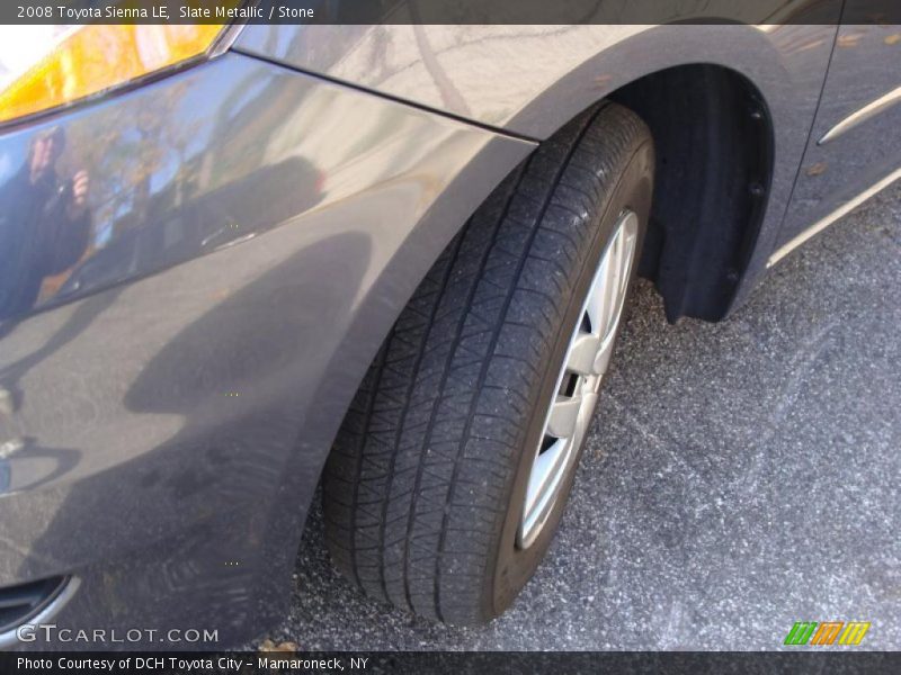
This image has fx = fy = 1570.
### So is the spot at 249,187 further from the camera than 0.7 meters, would you say?
Yes

### Checking: how far is the tire from my camera right now? No need to be exact.
1.8 meters

### How far does the spot at 372,191 lie from the point of view of this shot? No need to be exact.
1.5 meters

### Compute the depth of the spot at 12,498 in camera coordinates. No need to be exact.
1.5 meters

